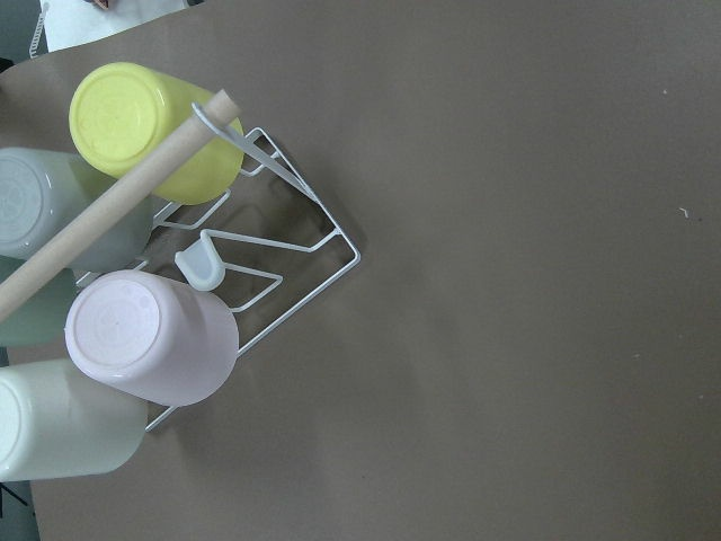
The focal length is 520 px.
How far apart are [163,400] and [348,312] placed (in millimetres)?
150

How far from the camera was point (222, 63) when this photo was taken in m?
0.43

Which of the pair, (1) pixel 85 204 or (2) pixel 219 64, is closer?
(1) pixel 85 204

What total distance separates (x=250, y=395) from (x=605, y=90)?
0.35 metres

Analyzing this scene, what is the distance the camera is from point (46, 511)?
0.43 meters

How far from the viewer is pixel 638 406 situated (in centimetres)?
36.1

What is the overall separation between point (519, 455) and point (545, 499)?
3.4cm

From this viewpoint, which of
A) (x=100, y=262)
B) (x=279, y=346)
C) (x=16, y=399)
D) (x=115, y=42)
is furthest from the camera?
(x=115, y=42)

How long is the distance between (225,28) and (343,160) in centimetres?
15.1

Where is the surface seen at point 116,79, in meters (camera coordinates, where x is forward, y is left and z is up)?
(0.260, 0.122, 0.097)

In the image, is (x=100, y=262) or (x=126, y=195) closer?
(x=126, y=195)

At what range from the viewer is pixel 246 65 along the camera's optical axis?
1.392ft

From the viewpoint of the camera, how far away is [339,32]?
412 millimetres

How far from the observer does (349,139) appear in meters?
0.41

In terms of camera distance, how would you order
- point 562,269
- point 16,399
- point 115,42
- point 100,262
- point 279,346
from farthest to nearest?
point 115,42, point 279,346, point 562,269, point 100,262, point 16,399

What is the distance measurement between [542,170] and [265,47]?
0.24 m

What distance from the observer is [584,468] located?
14.33 inches

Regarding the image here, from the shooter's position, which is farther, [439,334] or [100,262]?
[439,334]

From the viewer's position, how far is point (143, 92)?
0.849 ft

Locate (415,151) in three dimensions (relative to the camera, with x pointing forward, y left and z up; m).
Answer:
(0.397, -0.041, 0.092)

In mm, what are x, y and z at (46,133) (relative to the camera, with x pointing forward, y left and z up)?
(451, 272, 121)

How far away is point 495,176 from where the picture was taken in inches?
15.19

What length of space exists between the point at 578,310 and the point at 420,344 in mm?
114
